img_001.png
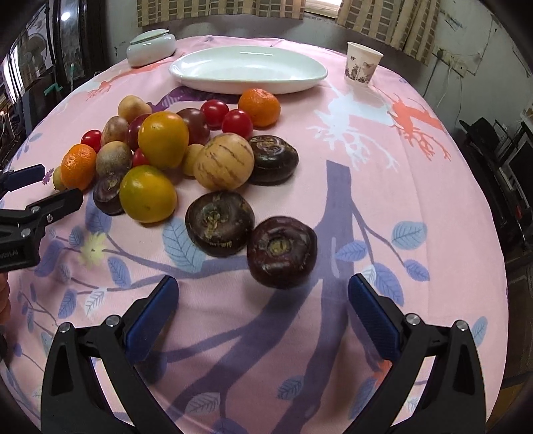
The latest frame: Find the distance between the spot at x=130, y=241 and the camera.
About 12.3 cm
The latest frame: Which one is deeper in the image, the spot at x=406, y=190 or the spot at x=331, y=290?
The spot at x=406, y=190
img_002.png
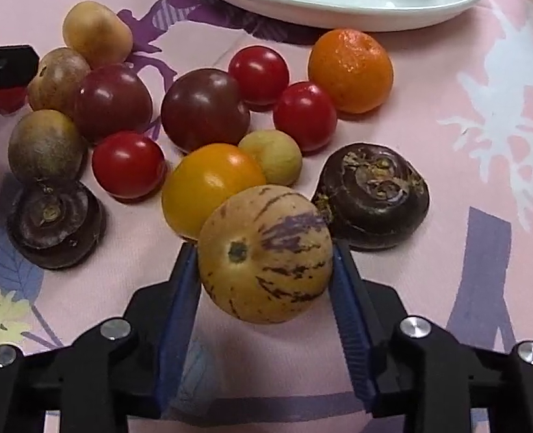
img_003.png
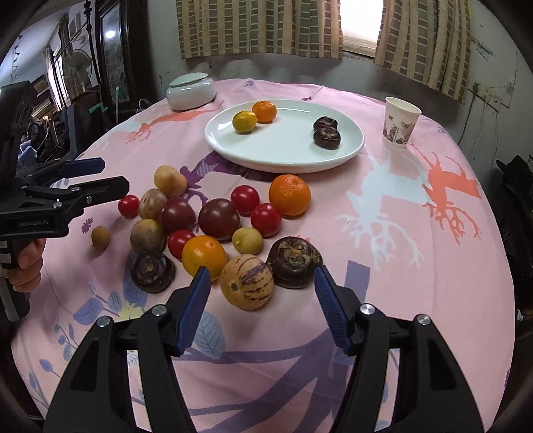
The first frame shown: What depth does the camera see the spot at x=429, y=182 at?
About 17.1 cm
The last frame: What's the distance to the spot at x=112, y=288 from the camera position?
About 16.2 cm
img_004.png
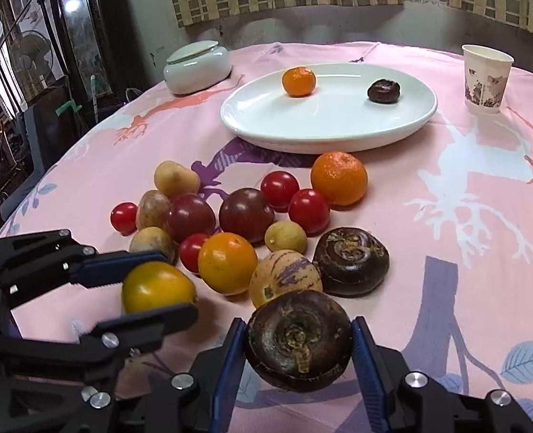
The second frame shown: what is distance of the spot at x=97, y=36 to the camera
About 18.4 cm
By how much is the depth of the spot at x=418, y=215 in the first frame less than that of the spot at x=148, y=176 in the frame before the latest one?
12.8 cm
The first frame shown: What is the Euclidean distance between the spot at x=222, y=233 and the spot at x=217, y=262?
About 2.1 cm
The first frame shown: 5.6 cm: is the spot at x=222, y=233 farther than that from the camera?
Yep
